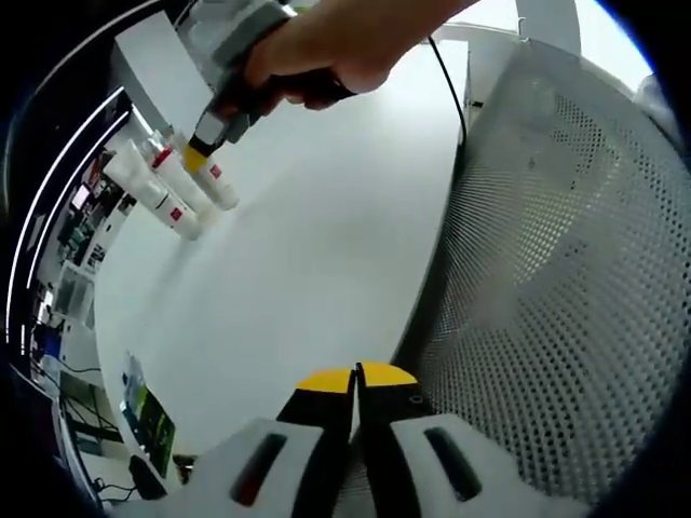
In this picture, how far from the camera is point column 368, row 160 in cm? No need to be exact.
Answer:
About 26 centimeters.
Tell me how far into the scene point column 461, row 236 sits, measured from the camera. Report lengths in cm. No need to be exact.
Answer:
About 17 centimeters.
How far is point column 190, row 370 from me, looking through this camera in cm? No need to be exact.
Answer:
About 17 centimeters.
